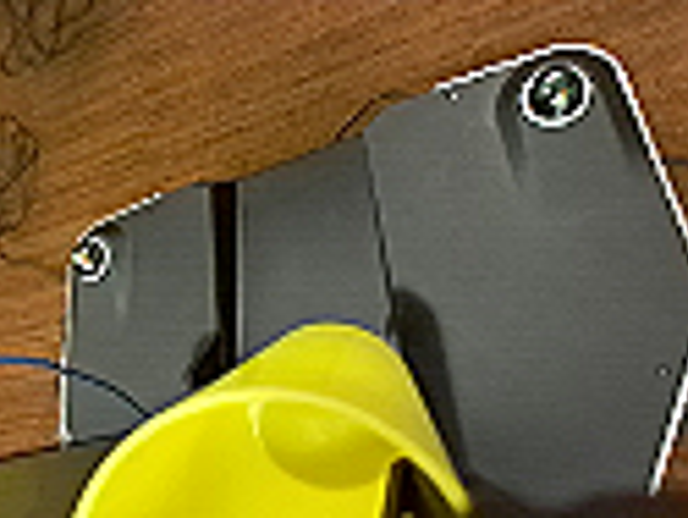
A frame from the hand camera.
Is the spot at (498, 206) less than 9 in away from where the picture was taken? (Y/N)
N

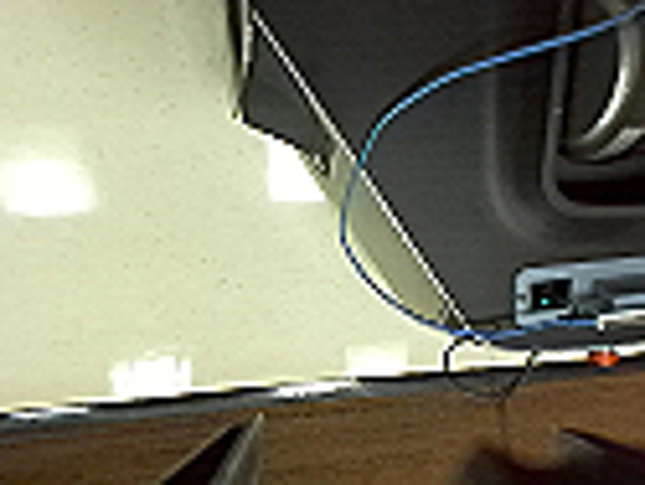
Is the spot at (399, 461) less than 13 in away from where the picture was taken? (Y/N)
N

